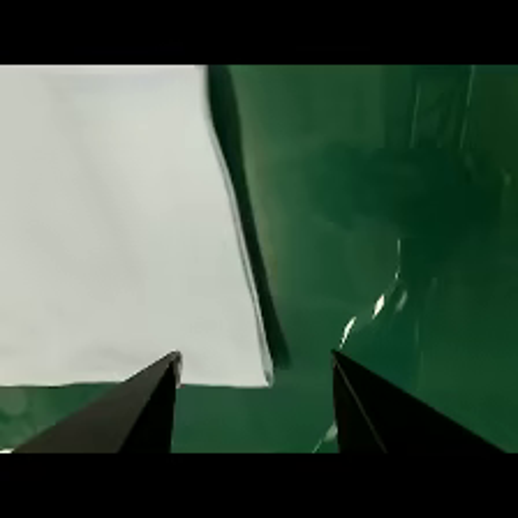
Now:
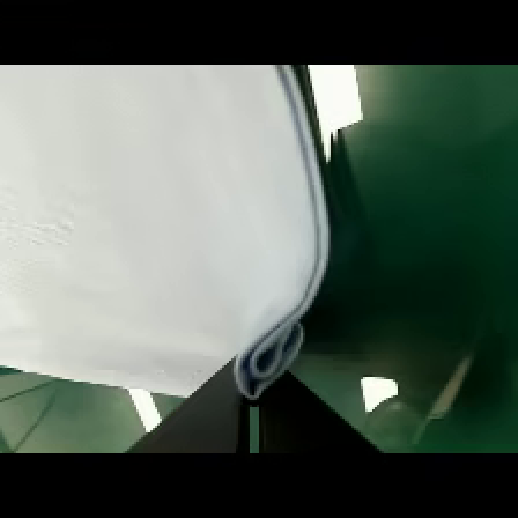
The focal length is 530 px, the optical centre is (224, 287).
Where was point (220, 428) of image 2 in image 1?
on the gripper
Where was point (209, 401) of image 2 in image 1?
on the gripper
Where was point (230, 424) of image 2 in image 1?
on the gripper
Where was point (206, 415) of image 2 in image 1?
on the gripper
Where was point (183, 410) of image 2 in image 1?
on the gripper
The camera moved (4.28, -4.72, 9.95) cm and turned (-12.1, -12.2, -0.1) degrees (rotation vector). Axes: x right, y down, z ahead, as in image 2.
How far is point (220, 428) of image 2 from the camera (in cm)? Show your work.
Match in image 1: it moves with the camera, so can't triangulate
Depth ~ 11.4 cm
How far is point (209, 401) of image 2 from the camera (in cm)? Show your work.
Match in image 1: it moves with the camera, so can't triangulate
Depth ~ 12.8 cm
